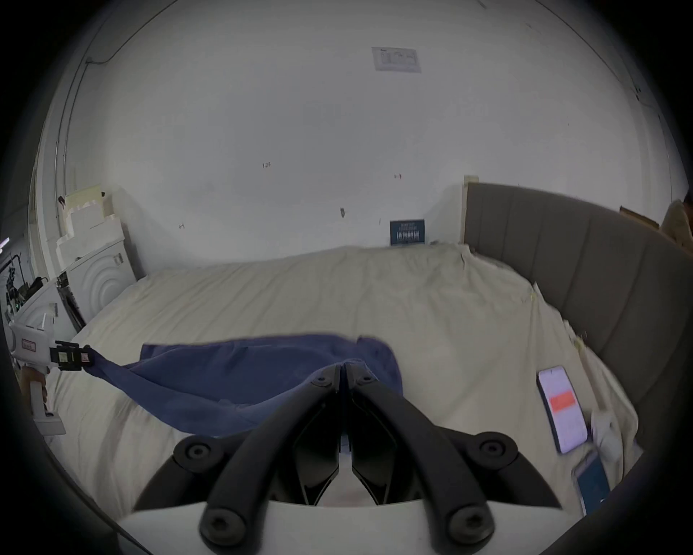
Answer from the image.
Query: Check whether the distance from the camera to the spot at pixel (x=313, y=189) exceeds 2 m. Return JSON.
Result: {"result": false}
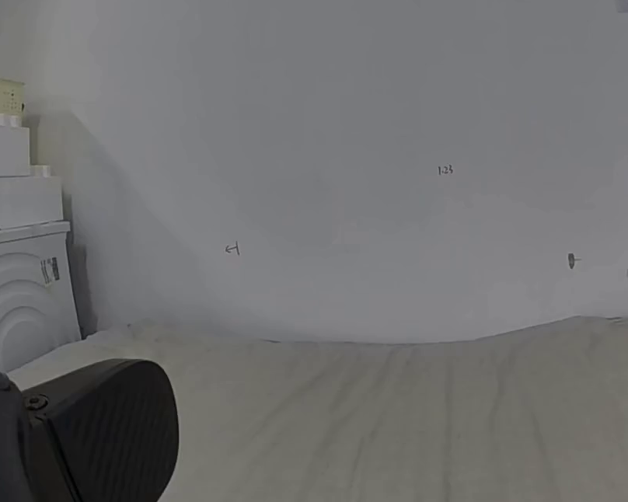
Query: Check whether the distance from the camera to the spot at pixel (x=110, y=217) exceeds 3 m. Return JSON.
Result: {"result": false}
